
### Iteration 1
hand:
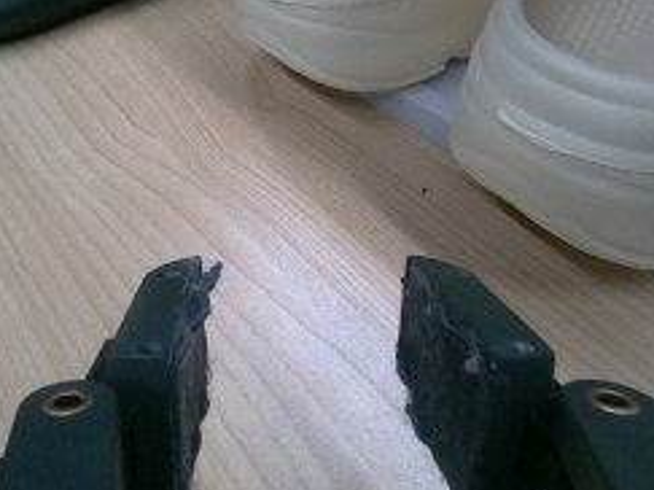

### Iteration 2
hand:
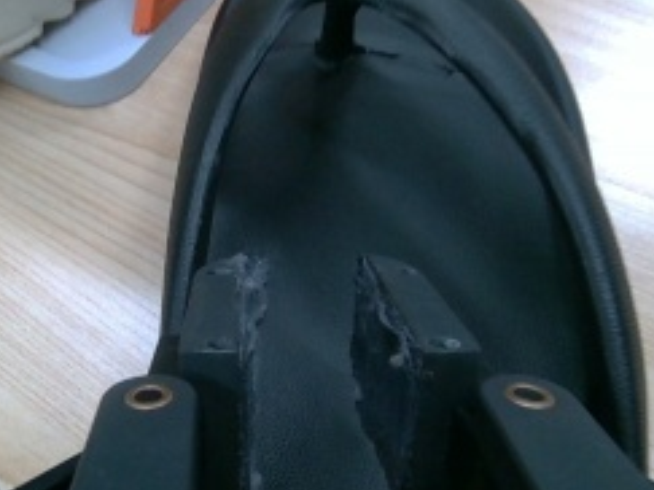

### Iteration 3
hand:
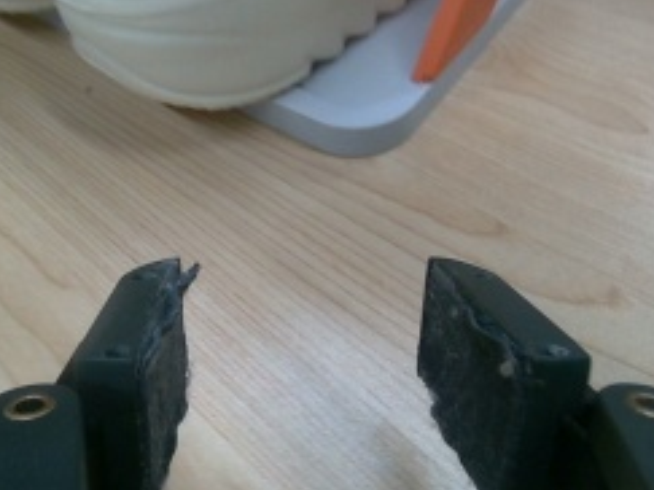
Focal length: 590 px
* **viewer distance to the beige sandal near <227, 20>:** 0.159 metres
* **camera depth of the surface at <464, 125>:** 0.194 metres
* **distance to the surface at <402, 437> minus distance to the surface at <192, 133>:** -0.062 metres
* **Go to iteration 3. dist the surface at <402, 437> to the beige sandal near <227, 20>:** 0.117 metres
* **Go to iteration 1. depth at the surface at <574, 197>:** 0.146 metres
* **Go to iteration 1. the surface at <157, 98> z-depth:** 0.238 metres
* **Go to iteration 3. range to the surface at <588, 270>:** 0.162 metres
